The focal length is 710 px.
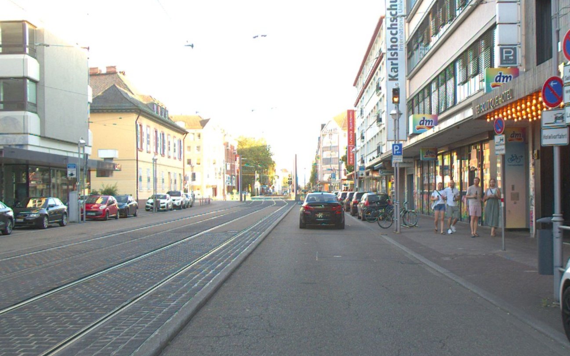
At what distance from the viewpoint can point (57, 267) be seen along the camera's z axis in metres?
14.4

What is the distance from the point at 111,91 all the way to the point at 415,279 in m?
61.3

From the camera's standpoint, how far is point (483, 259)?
15437 mm

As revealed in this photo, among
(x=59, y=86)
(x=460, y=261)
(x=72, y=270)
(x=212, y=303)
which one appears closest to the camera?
(x=212, y=303)

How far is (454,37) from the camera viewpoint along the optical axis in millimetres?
32607

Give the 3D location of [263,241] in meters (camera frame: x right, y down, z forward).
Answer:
(-0.65, 1.81, 21.17)

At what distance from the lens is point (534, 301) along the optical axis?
964cm

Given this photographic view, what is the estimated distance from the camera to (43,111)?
4482 cm

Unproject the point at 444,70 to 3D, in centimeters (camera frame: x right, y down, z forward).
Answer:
(778, -502, 3427)

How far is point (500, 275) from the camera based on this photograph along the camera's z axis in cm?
1256

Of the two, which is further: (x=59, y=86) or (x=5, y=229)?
(x=59, y=86)

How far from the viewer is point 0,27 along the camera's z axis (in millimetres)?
43612

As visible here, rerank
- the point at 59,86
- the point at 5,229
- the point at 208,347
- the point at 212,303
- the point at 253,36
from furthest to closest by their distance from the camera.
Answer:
the point at 59,86, the point at 5,229, the point at 253,36, the point at 212,303, the point at 208,347

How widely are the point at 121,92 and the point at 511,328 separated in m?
65.6

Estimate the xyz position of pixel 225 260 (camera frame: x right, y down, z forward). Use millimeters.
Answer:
(-1239, 1668, 14994)

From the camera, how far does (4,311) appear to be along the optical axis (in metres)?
9.16

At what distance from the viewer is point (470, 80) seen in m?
29.0

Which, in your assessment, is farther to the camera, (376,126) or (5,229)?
(376,126)

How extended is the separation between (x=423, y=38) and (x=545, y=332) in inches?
1358

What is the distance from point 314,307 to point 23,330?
3.57 metres

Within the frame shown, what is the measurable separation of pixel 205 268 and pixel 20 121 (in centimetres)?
3296

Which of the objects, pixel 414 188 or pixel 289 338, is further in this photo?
pixel 414 188

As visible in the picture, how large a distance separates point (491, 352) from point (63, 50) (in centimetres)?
4596
